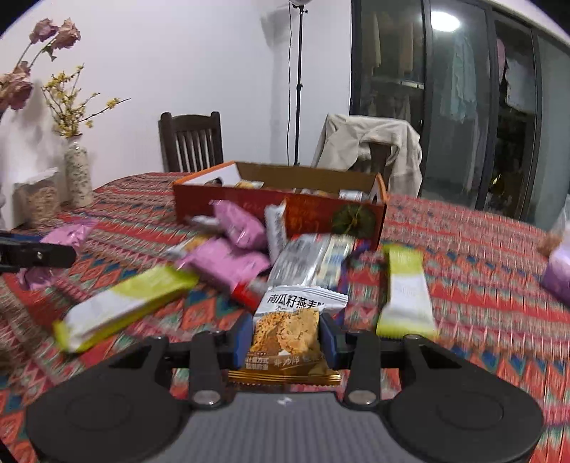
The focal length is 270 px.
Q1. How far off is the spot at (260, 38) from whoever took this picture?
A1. 1.4 m

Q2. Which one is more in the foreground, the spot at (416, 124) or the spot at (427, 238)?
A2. the spot at (427, 238)

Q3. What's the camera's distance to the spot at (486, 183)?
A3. 1.6 m

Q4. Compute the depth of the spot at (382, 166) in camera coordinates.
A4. 1.2 m

